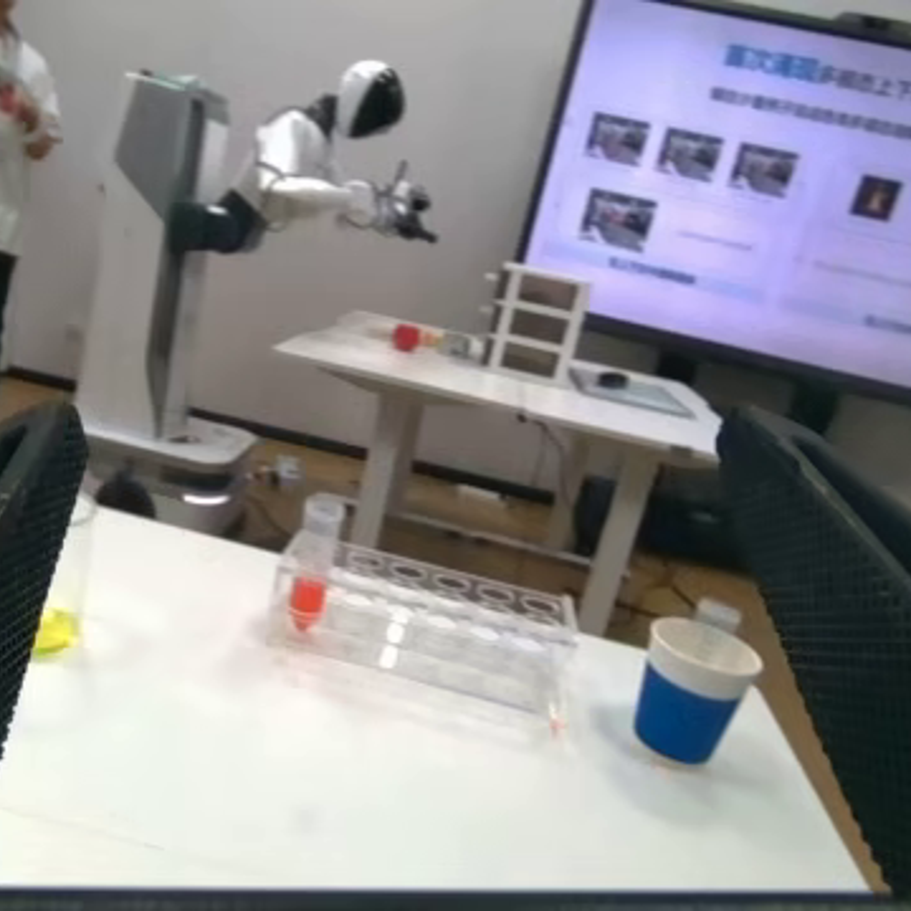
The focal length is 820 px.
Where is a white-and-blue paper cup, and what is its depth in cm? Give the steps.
Position in the image: (704, 666)
Edge pixels: (686, 763), (709, 626)
Apparent size = sqrt((709 - 686)**2 + (763 - 626)**2) = 139 px
Physical size ~ 10.3 cm
Depth = focal length * physical size / apparent size = 820 * 10.3 / 139 = 60.8 cm
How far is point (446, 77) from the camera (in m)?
3.163
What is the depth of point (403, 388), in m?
1.882
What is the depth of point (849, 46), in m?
2.648
